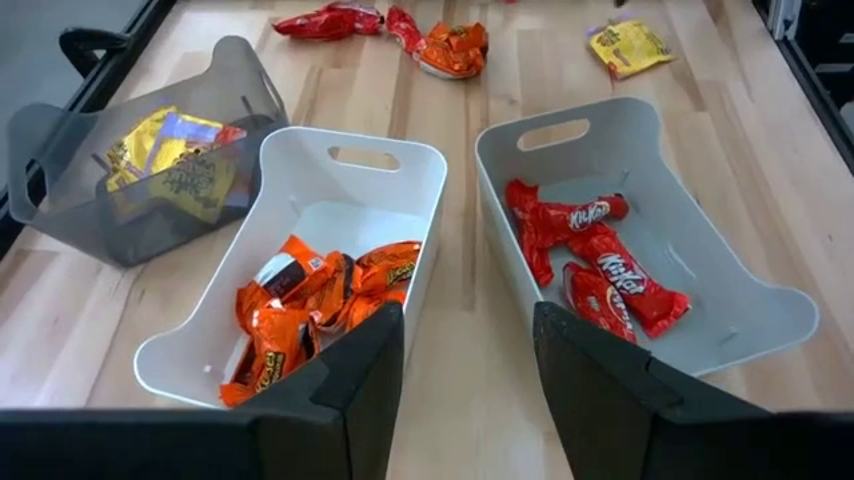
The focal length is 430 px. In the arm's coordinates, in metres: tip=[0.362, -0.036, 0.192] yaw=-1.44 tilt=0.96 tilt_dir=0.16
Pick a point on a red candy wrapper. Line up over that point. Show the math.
Red candy wrapper: pixel (594, 299)
Where the gripper would land: (460, 452)
Gap right in the picture ~ 0.096 m
Gap up in the picture ~ 0.091 m
Picture right, in the arm's axes = (cos(yaw), sin(yaw)) = (cos(-1.44), sin(-1.44)) = (0.130, -0.991)
Picture up, in the arm's axes = (-sin(yaw), cos(yaw)) = (0.991, 0.130)
Move = gap right * picture right + gap up * picture up = 0.096 * (0.130, -0.991) + 0.091 * (0.991, 0.130) = (0.103, -0.083) m
New position = tip + move = (0.362, -0.036) + (0.103, -0.083) = (0.465, -0.119) m
Length of the move = sqrt(0.103**2 + (-0.083)**2) = 0.132 m
Lined up before the move (within 0.02 m)? 0.132 >= 0.02, so no
